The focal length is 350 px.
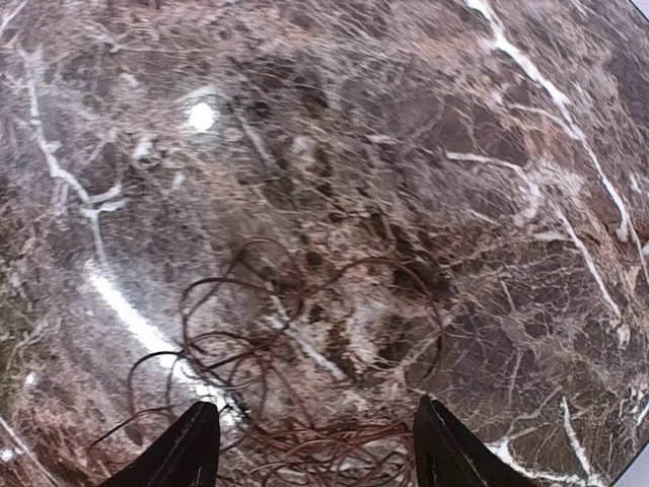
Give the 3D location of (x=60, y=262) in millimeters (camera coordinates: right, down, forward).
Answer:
(-156, 11, 174)

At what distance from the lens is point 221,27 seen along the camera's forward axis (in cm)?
16.5

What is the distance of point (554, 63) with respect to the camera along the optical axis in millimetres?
151

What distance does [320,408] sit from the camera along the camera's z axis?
163mm

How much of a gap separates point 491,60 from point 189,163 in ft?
0.561

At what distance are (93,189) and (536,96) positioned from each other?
25.5 centimetres

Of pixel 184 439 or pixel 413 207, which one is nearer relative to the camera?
pixel 184 439

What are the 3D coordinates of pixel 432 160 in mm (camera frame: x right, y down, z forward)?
(57, -40, 158)

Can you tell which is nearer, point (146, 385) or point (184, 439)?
point (184, 439)

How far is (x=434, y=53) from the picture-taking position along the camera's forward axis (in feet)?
0.514

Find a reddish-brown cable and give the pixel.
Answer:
[296, 304]

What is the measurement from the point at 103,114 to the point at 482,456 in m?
0.232

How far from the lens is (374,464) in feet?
0.530

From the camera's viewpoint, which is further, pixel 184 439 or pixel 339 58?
pixel 339 58

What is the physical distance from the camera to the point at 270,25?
0.535 feet

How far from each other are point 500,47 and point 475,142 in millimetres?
64

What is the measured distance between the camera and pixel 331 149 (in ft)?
0.530

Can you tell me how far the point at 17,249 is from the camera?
7.00 inches
